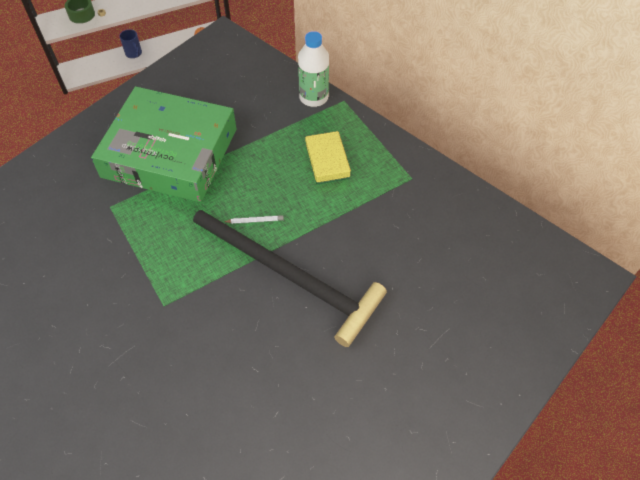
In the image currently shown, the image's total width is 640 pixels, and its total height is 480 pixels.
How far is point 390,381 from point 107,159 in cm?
60.2

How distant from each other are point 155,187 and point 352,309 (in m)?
0.415

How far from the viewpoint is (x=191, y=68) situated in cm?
131.1

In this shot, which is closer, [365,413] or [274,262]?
[365,413]

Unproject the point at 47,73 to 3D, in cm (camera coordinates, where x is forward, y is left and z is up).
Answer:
(259.3, 109.3, 66.8)

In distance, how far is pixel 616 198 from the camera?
129.2 cm

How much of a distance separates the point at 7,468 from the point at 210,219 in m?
0.468

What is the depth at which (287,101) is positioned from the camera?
1.263m

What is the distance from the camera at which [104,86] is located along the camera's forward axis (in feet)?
8.383

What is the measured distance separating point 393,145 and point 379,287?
318mm

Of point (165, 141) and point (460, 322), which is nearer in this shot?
point (460, 322)

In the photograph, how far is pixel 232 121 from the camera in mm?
1187

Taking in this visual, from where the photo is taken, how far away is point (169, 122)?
115.3 centimetres

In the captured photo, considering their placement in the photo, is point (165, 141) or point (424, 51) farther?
point (424, 51)

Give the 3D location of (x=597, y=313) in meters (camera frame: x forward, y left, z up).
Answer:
(1.021, -0.438, -0.116)

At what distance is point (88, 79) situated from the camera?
2555 mm

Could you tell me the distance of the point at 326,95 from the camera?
4.101 ft

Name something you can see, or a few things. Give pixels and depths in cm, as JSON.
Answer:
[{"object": "sponge", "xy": [327, 158], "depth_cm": 115.2}, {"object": "box", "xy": [165, 143], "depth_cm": 112.7}]
